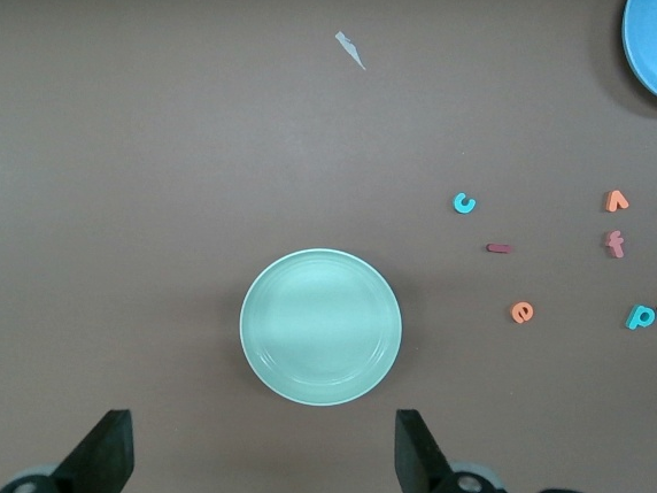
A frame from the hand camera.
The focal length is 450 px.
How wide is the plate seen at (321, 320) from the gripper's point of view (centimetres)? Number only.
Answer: 19.6
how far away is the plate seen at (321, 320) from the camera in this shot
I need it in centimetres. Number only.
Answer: 56.1
